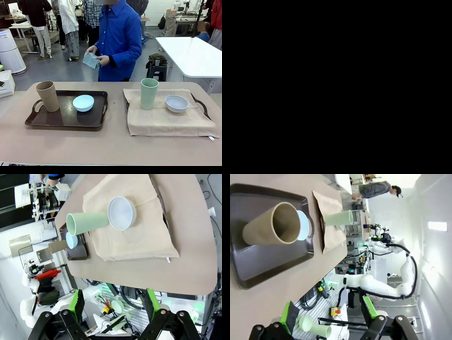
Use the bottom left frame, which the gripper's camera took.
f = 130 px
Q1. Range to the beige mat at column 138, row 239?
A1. 42.2cm

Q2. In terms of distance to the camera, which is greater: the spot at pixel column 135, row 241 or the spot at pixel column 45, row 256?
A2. The spot at pixel column 45, row 256

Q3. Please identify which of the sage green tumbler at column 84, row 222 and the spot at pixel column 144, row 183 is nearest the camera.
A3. The spot at pixel column 144, row 183

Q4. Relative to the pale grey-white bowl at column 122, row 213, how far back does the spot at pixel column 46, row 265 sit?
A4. 371.5cm

